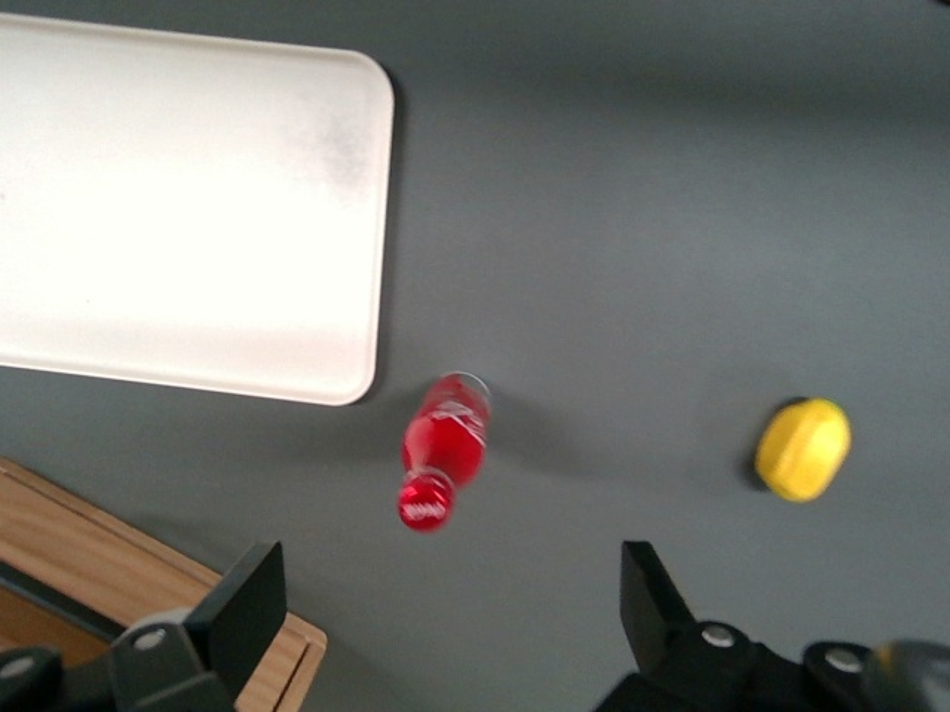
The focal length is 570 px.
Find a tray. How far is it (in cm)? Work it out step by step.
Pixel: (193, 181)
Opposite edges: (166, 384), (204, 37)
Span in the image = sqrt((204 - 166)**2 + (384 - 37)**2) = 349 px
Actual span ~ 27.2 cm
Distance from the camera = focal length * actual span / span in the image = 570 * 27.2 / 349 = 44.4 cm
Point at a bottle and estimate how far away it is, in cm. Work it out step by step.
Pixel: (443, 441)
Opposite edges: (402, 446), (483, 457)
Span in the image = sqrt((483 - 402)**2 + (457 - 446)**2) = 82 px
Actual span ~ 5.2 cm
Distance from the camera = focal length * actual span / span in the image = 570 * 5.2 / 82 = 36.1 cm
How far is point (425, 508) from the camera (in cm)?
29.3
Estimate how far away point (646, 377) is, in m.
0.46
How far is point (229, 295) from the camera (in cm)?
46.0
